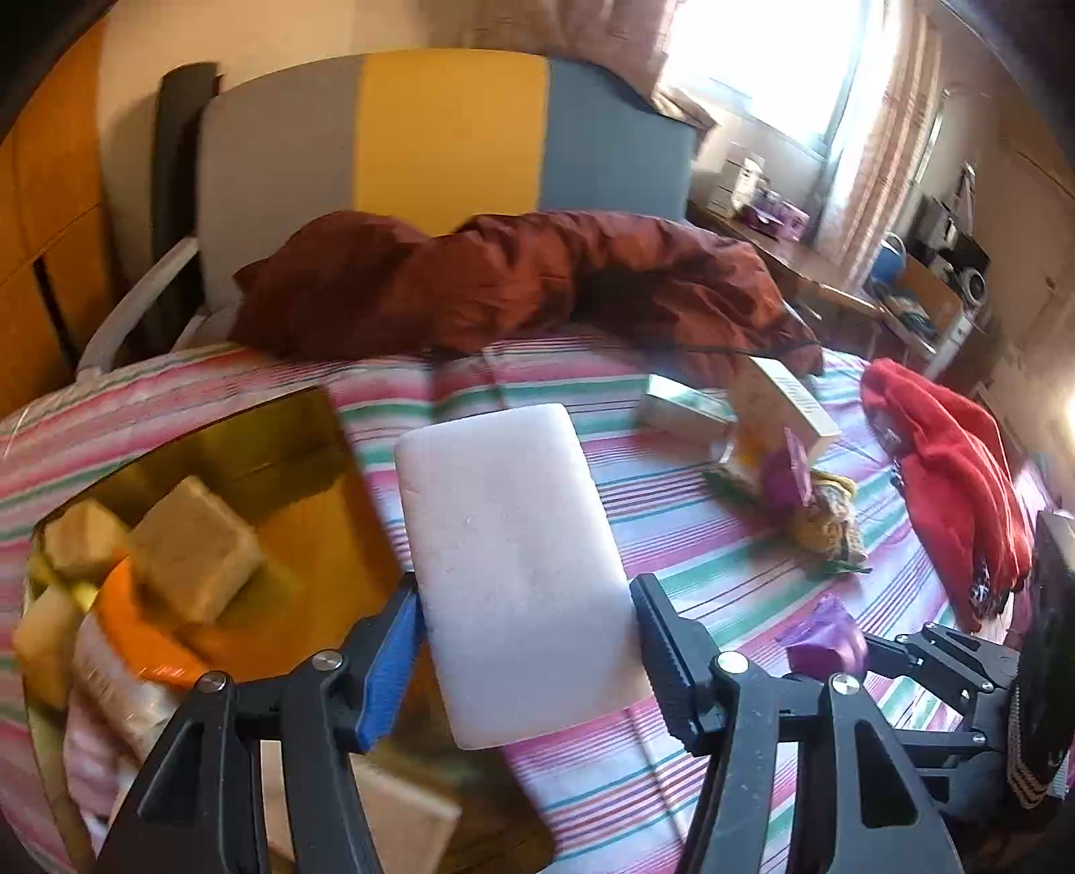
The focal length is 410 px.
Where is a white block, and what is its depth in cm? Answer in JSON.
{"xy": [528, 608], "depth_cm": 10.3}
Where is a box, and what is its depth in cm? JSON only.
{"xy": [770, 402], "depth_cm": 30.1}
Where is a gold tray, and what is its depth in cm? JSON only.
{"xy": [277, 459], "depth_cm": 24.6}
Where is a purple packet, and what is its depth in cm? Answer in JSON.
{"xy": [826, 645], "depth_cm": 13.7}
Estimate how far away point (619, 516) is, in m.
0.268
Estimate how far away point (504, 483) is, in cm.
11.9
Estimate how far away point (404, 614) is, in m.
0.096
